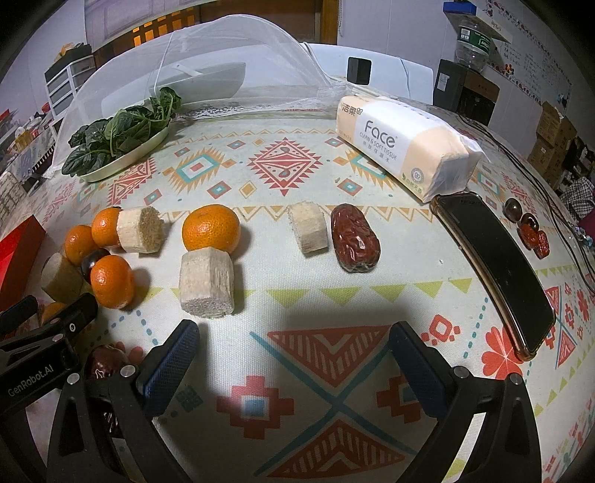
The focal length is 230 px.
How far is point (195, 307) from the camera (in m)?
0.103
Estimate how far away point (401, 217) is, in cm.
16.7
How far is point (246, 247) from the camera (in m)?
0.148
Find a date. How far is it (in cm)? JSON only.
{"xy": [356, 243], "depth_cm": 12.0}
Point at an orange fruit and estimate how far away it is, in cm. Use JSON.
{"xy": [211, 225], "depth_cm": 12.1}
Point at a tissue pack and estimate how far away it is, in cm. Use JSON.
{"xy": [412, 143], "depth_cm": 15.1}
